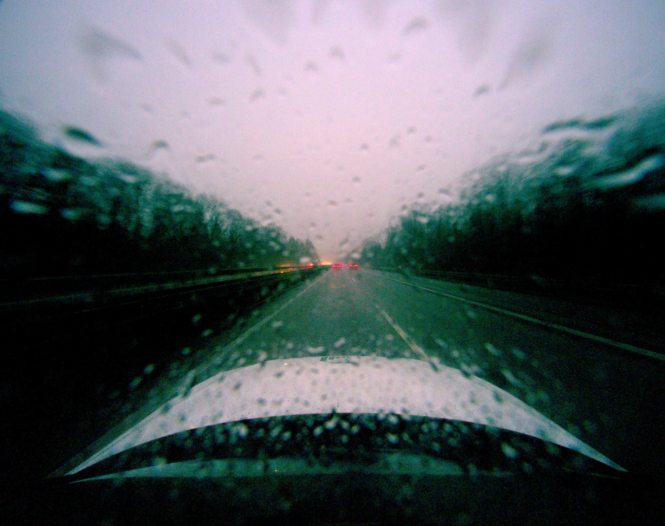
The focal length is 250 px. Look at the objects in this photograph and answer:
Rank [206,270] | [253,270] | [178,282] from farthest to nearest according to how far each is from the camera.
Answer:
[253,270]
[206,270]
[178,282]

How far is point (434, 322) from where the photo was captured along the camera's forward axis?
245 inches

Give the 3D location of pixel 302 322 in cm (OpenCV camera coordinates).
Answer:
(-91, 155, 643)

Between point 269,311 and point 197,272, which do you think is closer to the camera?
point 197,272

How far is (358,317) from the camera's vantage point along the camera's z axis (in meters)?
6.92

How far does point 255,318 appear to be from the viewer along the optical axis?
702cm

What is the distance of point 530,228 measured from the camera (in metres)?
30.2

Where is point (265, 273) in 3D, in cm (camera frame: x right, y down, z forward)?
(-424, 67, 1476)

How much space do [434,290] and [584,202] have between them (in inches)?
812

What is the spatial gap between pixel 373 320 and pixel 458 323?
209 centimetres

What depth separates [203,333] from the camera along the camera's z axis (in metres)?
5.49

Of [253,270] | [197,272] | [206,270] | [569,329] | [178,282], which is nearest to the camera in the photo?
[569,329]

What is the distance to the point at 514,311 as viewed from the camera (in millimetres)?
7522

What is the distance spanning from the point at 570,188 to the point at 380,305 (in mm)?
28088

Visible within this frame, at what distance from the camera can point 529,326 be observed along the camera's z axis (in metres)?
5.86

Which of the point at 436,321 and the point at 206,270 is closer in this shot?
the point at 436,321

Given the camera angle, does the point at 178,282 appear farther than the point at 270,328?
Yes

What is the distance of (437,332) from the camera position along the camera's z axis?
5.40 meters

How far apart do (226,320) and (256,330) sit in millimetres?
1404

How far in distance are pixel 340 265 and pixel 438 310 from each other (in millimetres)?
47974

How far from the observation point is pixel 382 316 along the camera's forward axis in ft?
23.7

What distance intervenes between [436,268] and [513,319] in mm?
34291

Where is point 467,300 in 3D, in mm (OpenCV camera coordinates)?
(5243, 1548, 10020)
